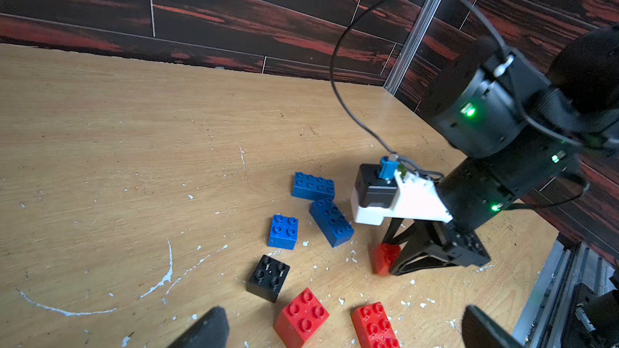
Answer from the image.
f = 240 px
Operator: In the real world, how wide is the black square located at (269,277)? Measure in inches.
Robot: About 1.3 inches, judging by the image.
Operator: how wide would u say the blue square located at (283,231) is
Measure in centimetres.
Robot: It's about 3.2 centimetres across.
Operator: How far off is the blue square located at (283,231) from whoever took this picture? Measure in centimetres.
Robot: It's 28.3 centimetres away.
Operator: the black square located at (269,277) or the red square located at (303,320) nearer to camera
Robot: The red square is closer to the camera.
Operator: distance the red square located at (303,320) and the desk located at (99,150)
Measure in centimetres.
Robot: Just about 30.8 centimetres.
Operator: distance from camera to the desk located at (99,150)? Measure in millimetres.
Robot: 290 millimetres or so.
